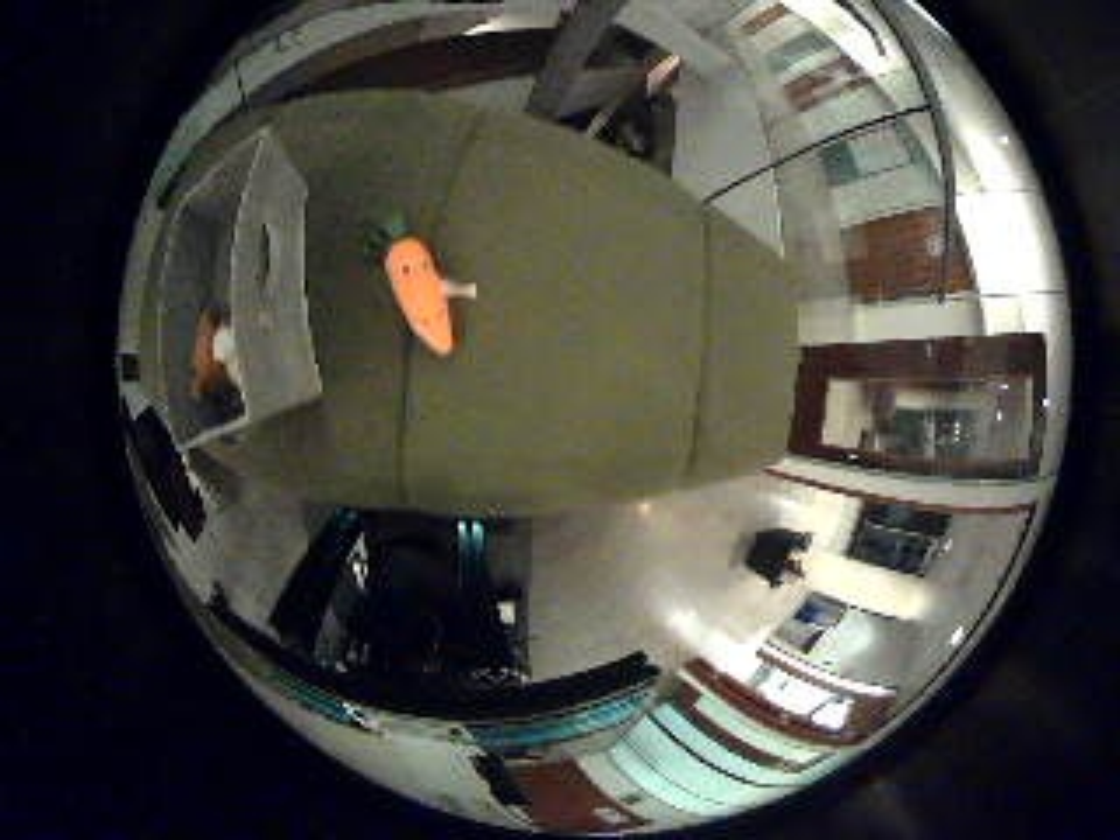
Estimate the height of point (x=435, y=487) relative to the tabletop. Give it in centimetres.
0.0
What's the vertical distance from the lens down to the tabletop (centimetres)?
40.2
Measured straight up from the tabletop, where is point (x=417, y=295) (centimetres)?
5.7
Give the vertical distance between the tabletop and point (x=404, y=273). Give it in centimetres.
5.6
